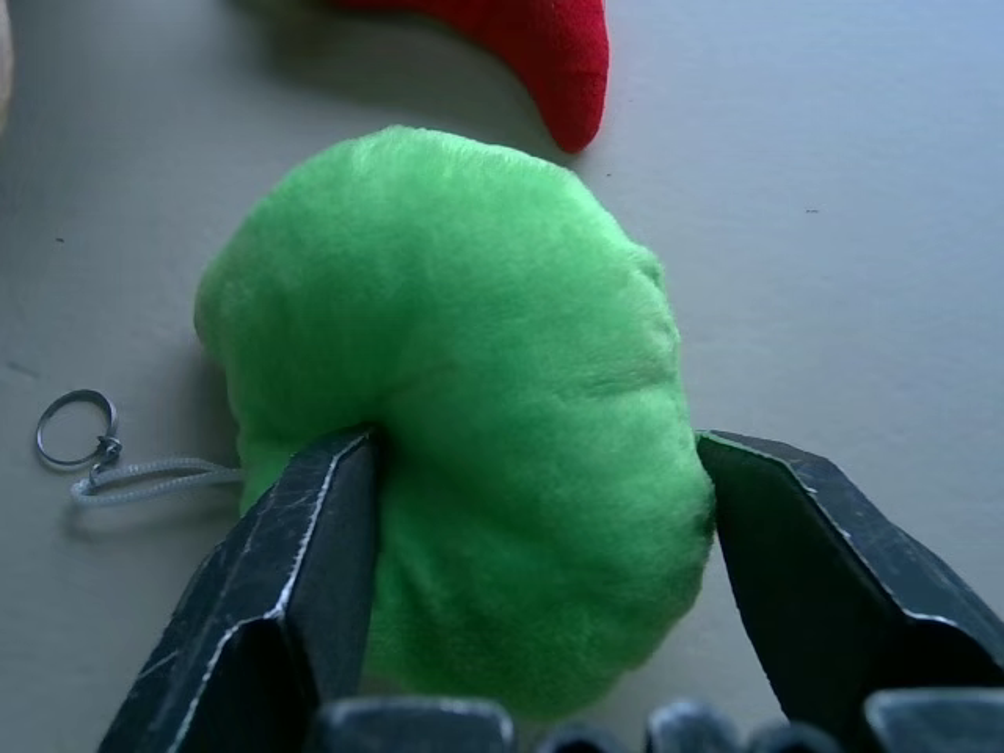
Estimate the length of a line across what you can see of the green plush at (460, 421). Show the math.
Real size ~ 9.2 cm
Endpoints: (385, 130), (537, 718)
Apparent size = sqrt((537 - 385)**2 + (718 - 130)**2) = 607 px
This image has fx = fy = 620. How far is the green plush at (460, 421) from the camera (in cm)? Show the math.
Distance from the camera = focal length * real size / apparent size = 620 * 9.2 / 607 = 9.4 cm
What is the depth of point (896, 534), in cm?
6.6
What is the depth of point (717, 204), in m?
0.147
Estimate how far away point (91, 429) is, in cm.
12.7
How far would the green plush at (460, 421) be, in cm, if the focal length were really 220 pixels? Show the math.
Distance from the camera = focal length * real size / apparent size = 220 * 9.2 / 607 = 3.3 cm
